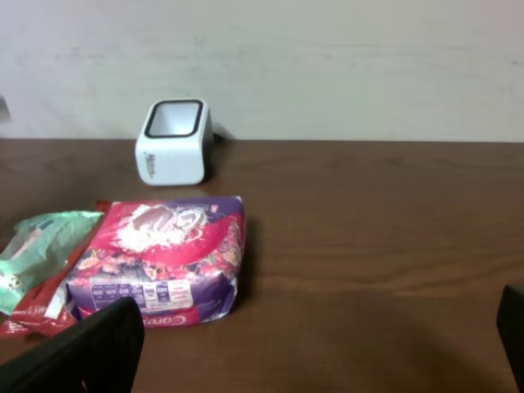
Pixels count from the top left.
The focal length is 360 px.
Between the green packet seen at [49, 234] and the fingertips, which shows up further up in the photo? The green packet seen at [49, 234] is further up in the photo.
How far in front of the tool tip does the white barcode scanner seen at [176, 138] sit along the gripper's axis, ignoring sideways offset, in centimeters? Estimated 38.0 cm.
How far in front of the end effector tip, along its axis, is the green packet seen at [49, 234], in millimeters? I'd say 211 mm.
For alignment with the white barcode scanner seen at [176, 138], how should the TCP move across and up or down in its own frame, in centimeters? Aligning the claw with the white barcode scanner seen at [176, 138] in the gripper's own frame takes 18.1 cm left and 5.4 cm down.
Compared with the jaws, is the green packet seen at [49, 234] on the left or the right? Pretty sure it's left.
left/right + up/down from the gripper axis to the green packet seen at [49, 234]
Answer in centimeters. Aligning the claw with the green packet seen at [49, 234] in the gripper's frame takes 24.8 cm left and 9.9 cm down.
